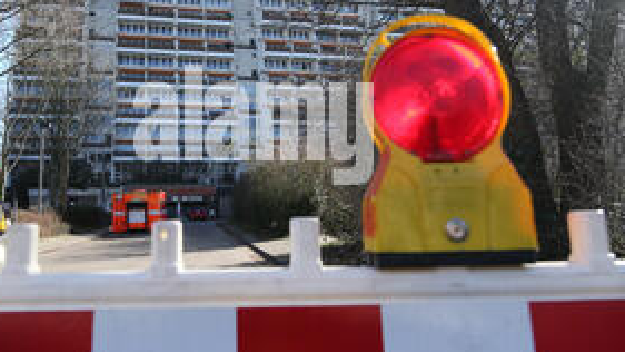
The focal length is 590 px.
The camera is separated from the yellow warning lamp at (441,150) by 80.0 centimeters.
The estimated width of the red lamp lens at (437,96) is 18.5 centimeters.
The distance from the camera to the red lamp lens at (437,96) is 80.1 centimeters.
